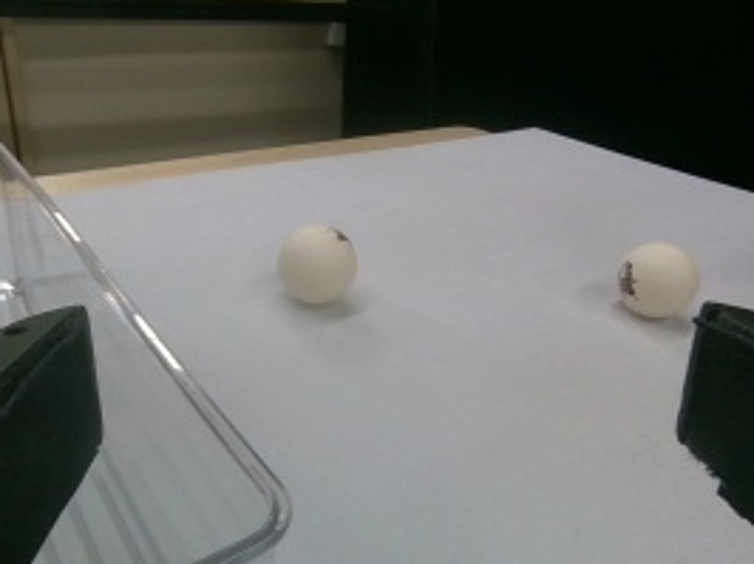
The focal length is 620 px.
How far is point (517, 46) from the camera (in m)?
1.166
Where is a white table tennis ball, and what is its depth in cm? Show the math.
Pixel: (316, 264)
Endpoints: (279, 263), (355, 263)
Span in pixels = 355 - 279 = 76 px
Physical span ~ 3.7 cm
Depth = focal length * physical span / span in pixels = 620 * 3.7 / 76 = 30.2 cm
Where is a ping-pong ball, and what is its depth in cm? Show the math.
Pixel: (659, 270)
Endpoints: (659, 245), (659, 316)
Span in pixels = 316 - 245 = 71 px
Physical span ~ 3.7 cm
Depth = focal length * physical span / span in pixels = 620 * 3.7 / 71 = 32.3 cm
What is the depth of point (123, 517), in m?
0.190
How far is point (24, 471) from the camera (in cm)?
6.8
